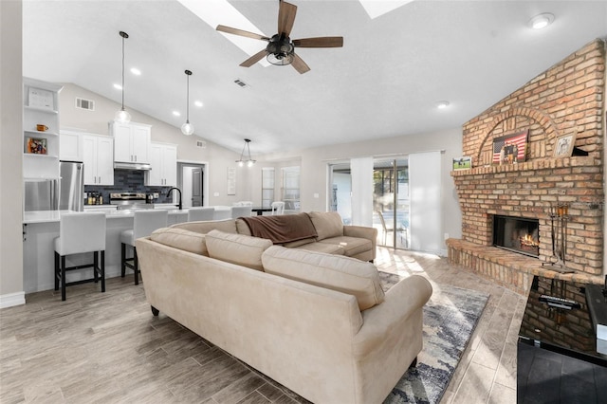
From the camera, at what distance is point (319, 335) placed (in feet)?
4.27

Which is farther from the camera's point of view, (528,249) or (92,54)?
(92,54)

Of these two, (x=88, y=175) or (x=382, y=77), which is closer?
(x=382, y=77)

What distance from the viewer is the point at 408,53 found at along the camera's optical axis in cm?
336

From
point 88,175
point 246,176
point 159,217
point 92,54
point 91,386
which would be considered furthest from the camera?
point 246,176

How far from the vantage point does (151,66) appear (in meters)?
5.00

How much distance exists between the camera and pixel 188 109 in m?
6.40

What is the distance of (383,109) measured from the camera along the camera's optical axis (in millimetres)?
4789

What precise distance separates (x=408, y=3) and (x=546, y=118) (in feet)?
7.61

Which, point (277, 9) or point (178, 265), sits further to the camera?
point (277, 9)

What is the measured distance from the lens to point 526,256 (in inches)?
149

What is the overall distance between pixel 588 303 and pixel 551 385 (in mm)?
801

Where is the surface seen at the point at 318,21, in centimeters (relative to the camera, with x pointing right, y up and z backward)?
(16, 202, -312)

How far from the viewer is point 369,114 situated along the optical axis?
16.6 ft

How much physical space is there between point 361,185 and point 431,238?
1880 mm

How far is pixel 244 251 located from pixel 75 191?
555 centimetres

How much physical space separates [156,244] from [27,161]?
2.83m

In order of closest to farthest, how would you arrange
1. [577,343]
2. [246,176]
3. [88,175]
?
[577,343]
[88,175]
[246,176]

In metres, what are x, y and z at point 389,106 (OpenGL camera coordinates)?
(1.43, 1.59, -4.66)

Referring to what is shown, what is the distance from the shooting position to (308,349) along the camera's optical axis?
137 centimetres

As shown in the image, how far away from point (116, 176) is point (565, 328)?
7847 mm

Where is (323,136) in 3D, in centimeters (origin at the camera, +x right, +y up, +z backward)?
(47, 151, -642)

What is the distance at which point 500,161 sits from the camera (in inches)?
161
